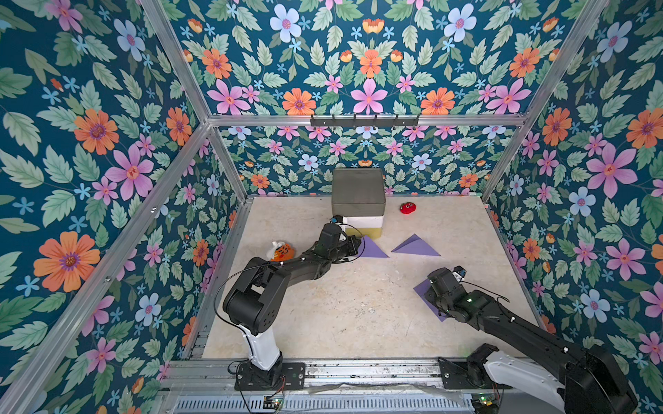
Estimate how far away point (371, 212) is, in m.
0.956
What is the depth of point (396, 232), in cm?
109.4
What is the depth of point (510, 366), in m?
0.583
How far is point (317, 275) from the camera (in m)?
0.698
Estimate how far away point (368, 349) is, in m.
0.806
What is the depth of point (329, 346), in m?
0.813
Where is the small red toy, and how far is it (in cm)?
(409, 207), 114.1 cm
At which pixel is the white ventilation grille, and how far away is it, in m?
(428, 404), 0.712 m
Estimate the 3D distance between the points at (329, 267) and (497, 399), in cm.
59.9
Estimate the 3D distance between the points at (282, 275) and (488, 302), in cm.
47.5
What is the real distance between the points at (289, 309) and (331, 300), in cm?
15.0
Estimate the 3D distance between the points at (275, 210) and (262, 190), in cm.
14.2
